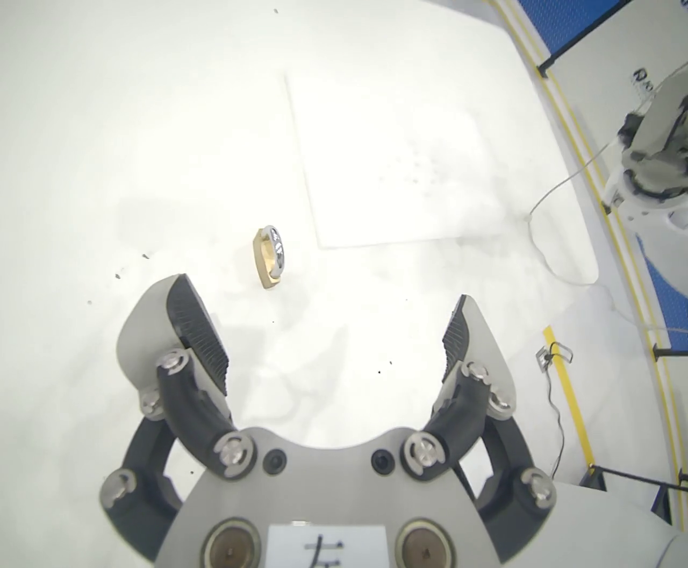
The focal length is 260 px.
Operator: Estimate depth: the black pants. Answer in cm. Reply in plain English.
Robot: This photo doesn't show any black pants.
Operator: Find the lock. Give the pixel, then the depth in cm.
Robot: [270, 262], 20.4 cm
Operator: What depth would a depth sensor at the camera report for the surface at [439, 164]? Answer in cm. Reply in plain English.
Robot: Approximately 34.5 cm.
